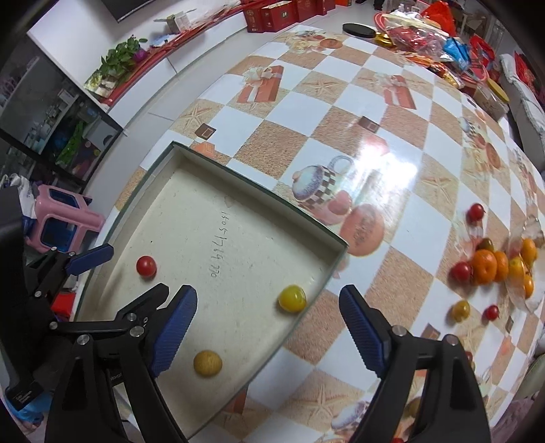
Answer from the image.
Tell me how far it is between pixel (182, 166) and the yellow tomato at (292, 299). 8 in.
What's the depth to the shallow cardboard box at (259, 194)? 7 in.
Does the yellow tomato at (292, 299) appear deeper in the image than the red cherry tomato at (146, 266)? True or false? False.
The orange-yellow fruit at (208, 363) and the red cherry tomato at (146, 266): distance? 4 in.
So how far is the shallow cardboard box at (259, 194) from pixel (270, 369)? 6 in.
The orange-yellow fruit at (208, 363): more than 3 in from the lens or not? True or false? True.
